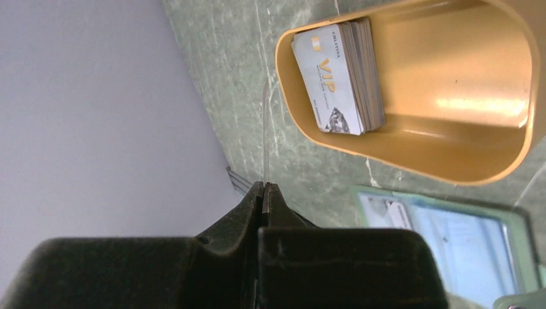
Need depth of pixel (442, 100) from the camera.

18.3 cm.

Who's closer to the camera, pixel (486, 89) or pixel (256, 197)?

Pixel (256, 197).

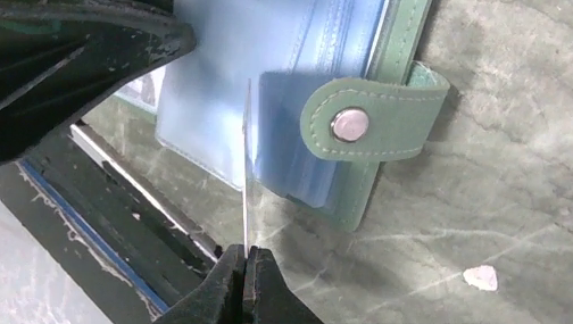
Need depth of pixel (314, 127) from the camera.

12.1 cm.

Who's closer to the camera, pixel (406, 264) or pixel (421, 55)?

Pixel (421, 55).

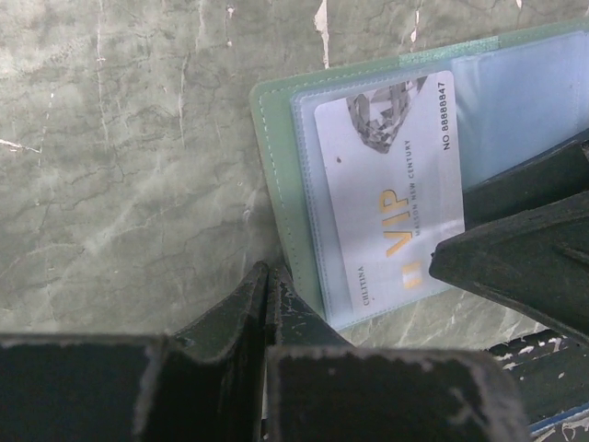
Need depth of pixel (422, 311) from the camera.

18.7 cm.

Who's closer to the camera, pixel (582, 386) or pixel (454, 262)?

Pixel (454, 262).

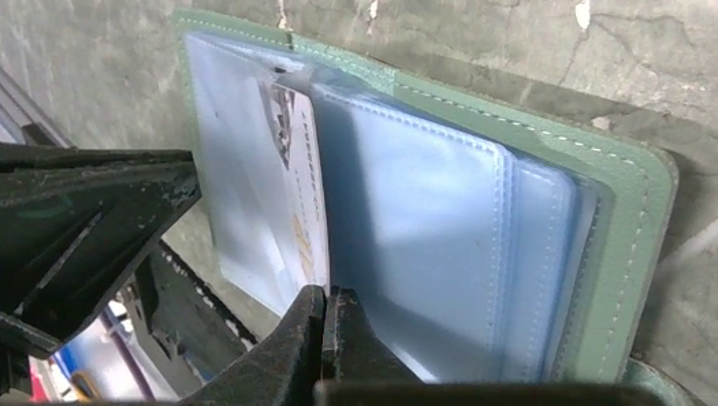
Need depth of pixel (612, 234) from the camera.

10.0 cm.

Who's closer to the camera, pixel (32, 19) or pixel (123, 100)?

Pixel (123, 100).

